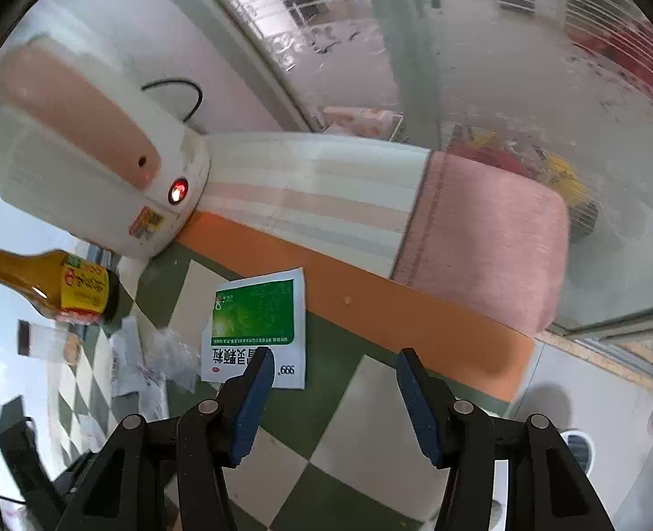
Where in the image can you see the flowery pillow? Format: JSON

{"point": null}

